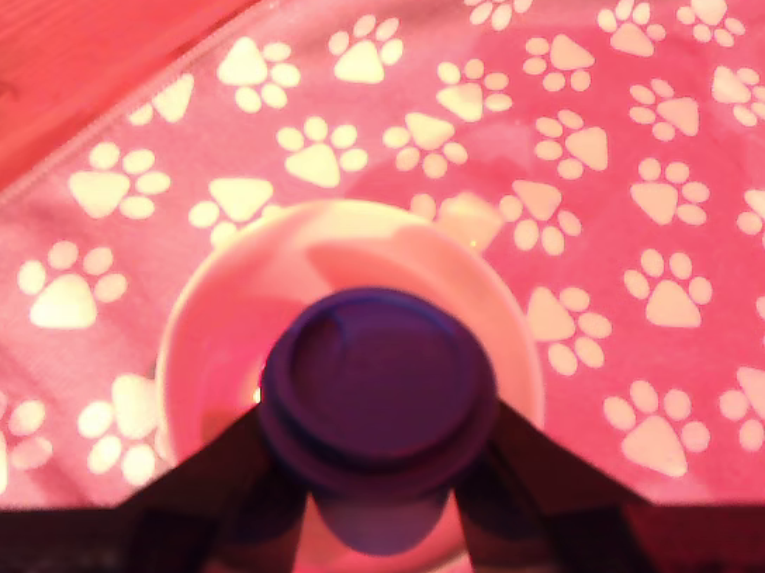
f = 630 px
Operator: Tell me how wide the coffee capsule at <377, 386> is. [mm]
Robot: The physical width of the coffee capsule at <377, 386> comes out to 30 millimeters.
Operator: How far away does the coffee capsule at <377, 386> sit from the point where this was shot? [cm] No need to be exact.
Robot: In camera coordinates, the coffee capsule at <377, 386> has a depth of 9 centimeters.
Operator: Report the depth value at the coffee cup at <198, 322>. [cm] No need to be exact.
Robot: The z-distance from the camera to the coffee cup at <198, 322> is 14 centimeters.
